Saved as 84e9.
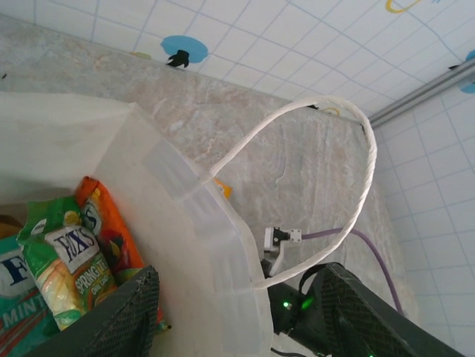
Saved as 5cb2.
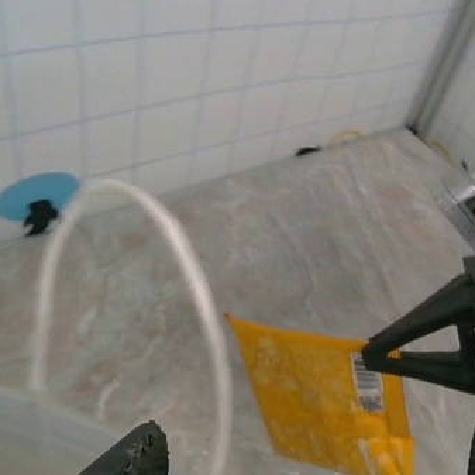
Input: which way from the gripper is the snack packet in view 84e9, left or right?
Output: Left
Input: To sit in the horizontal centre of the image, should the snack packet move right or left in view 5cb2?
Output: Left
